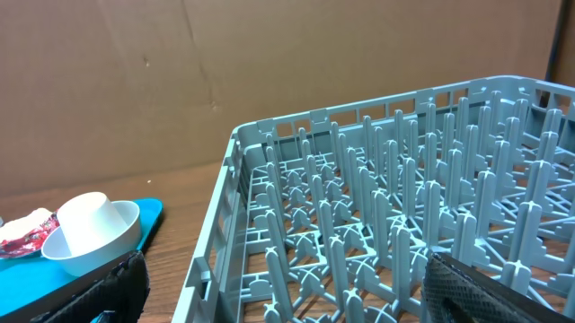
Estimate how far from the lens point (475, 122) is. 20.4 inches
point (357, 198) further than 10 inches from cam yes
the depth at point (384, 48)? 21.7 inches
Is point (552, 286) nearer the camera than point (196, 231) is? yes
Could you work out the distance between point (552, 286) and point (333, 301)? 7.4 inches
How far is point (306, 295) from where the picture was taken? 11.2 inches
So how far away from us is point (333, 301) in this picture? 10.9 inches
